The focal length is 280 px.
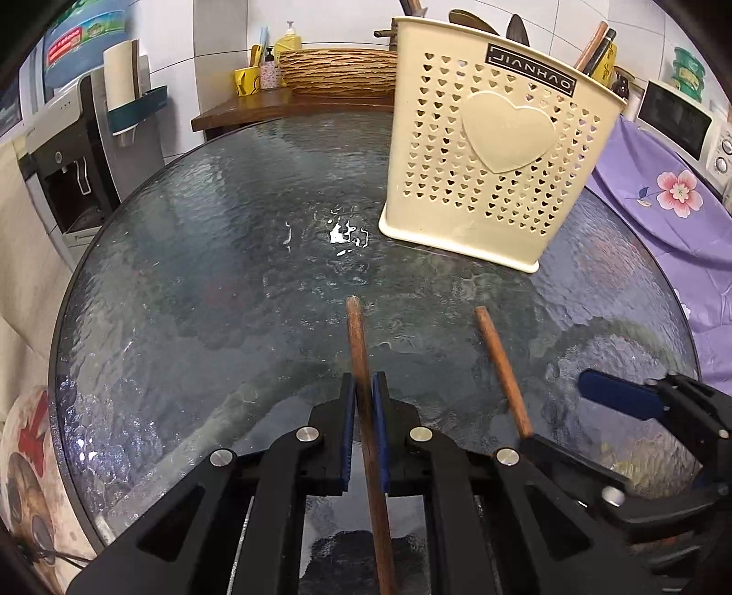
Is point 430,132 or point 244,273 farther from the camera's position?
point 244,273

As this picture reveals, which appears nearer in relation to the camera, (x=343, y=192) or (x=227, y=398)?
(x=227, y=398)

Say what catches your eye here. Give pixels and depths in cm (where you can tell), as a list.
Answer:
- round glass table (206, 238)
- wooden shelf (293, 105): 51.6 cm
- water dispenser (68, 160)
- cream perforated utensil holder (498, 146): 12.9 cm
- purple floral cloth (663, 196)

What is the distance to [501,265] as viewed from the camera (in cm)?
19.6

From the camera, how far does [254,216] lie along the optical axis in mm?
215

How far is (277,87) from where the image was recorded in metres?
0.695

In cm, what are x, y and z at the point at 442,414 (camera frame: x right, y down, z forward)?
(3.8, 5.2, 12.7)

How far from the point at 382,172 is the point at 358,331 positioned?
0.205m

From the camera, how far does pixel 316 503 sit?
0.321 feet

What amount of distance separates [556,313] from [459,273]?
0.268 feet

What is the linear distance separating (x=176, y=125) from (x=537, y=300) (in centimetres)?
92.0

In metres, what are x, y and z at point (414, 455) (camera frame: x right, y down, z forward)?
(0.014, 0.043, 0.074)

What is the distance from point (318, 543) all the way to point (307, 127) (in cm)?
49.7

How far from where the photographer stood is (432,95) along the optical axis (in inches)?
4.58

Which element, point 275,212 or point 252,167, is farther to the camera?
point 252,167

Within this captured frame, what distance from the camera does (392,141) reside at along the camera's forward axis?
14.9 cm

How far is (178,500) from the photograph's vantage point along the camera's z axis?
0.152ft

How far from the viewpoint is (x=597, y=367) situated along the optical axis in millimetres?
146
